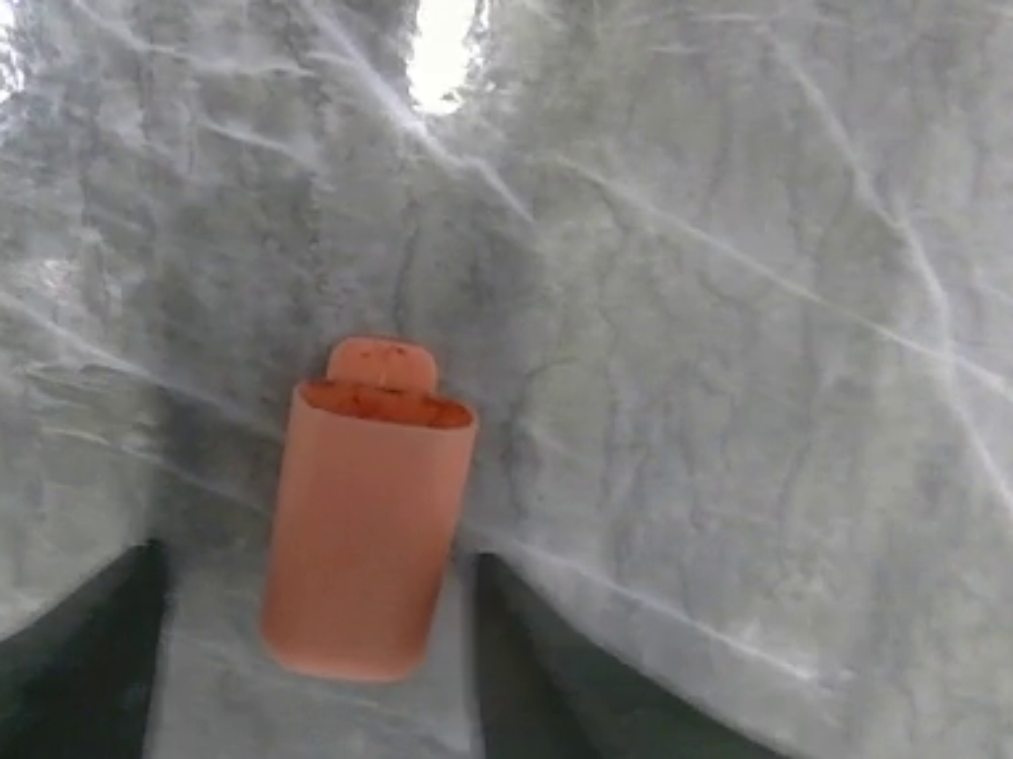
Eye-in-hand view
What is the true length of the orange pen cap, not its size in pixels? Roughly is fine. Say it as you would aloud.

five centimetres

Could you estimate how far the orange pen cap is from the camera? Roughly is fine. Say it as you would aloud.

thirteen centimetres

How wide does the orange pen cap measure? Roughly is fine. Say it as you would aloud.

two centimetres

